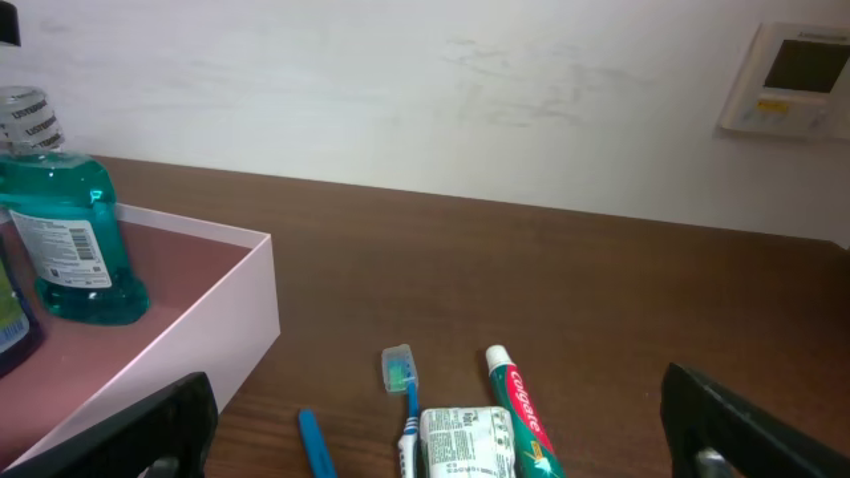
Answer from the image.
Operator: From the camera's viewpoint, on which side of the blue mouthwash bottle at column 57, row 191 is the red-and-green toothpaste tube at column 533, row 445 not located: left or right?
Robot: Left.
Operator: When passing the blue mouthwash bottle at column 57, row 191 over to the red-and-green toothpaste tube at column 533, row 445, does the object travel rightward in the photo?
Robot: Yes.
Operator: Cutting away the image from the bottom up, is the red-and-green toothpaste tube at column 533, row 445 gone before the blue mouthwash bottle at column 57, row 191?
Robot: Yes.
